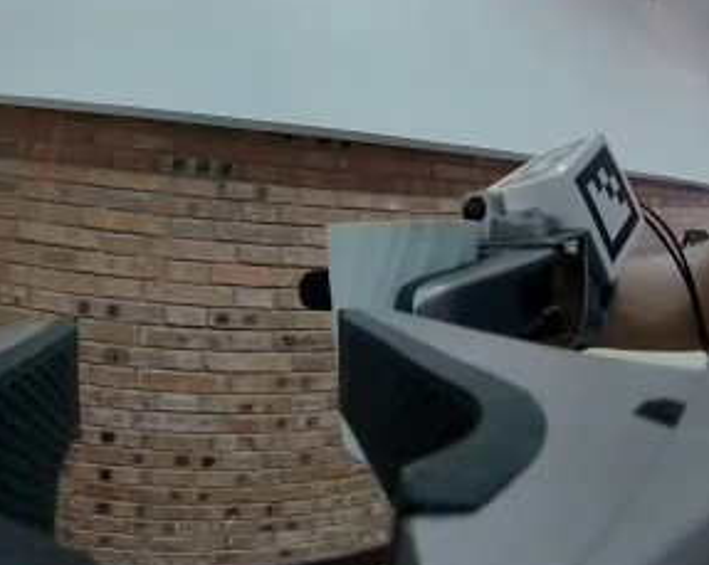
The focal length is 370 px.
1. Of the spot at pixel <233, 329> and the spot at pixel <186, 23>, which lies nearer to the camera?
spot at pixel <186, 23>
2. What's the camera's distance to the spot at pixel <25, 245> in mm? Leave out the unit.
724
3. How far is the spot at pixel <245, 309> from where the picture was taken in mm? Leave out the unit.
1031
